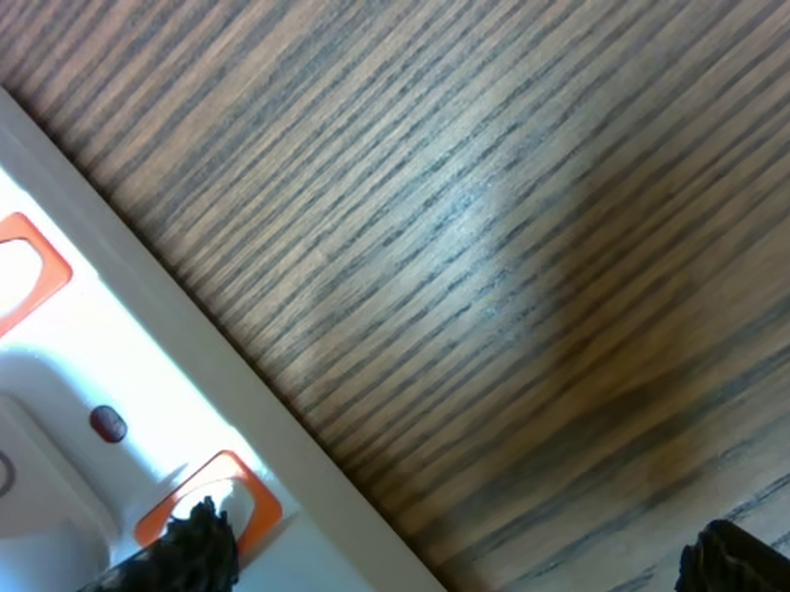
Right now, the orange switch at pixel column 261, row 508 is 0.04 meters from the gripper tips.
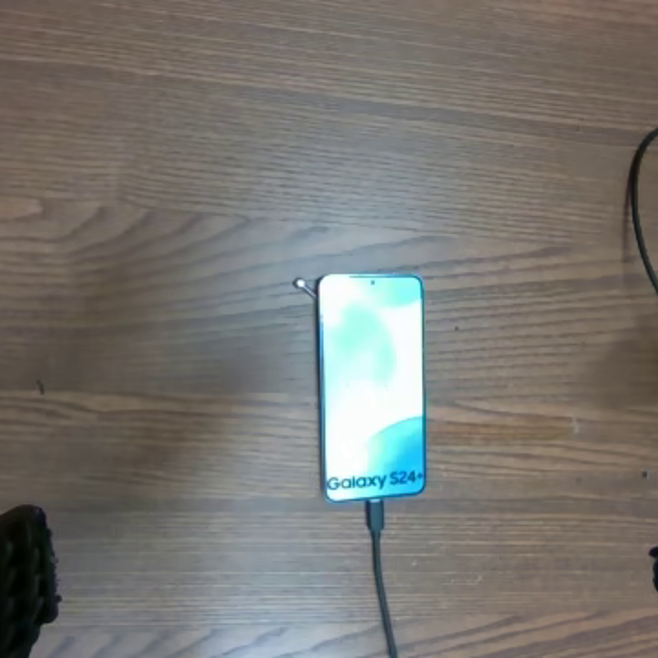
Right now, the phone is 0.32 meters from the gripper tips.
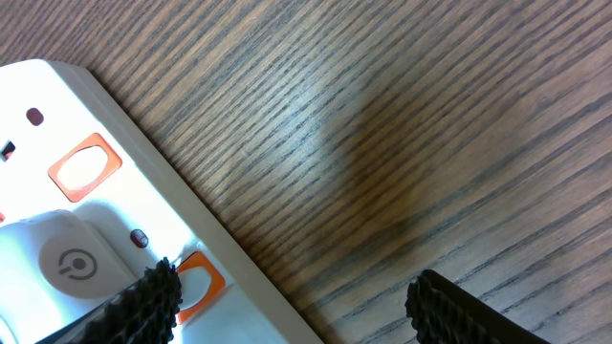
Right now, the orange switch at pixel column 196, row 285 is 0.04 meters from the gripper tips.
